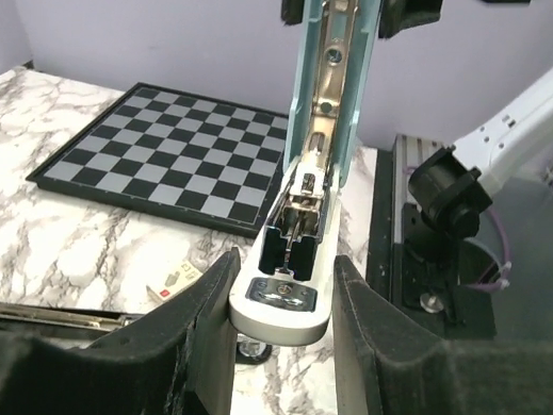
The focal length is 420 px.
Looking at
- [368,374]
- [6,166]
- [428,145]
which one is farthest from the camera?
[428,145]

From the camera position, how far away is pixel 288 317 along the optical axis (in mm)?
109

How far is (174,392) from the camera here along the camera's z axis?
69 mm

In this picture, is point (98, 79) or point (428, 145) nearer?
point (428, 145)

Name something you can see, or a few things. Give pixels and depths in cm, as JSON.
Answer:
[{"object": "small white box", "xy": [174, 278], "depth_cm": 46.8}, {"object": "silvery metal channel", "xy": [328, 92], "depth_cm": 14.6}]

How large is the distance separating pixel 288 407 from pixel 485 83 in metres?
0.61

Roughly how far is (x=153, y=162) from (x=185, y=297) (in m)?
0.54

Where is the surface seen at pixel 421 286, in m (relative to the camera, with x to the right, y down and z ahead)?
(0.181, 0.099, 0.509)

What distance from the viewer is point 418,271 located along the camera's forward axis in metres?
0.53

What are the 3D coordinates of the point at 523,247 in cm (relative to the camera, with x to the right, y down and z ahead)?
(36.6, 5.9, 59.1)

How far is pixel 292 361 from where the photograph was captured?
42.4 centimetres

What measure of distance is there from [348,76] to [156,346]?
114 mm

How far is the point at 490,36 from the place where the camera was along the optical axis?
0.65 m

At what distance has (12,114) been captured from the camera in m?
0.71

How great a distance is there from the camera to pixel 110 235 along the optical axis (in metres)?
0.53

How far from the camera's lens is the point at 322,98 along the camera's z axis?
0.15m

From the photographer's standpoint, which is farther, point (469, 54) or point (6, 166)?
point (469, 54)

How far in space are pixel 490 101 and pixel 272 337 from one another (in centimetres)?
74.6
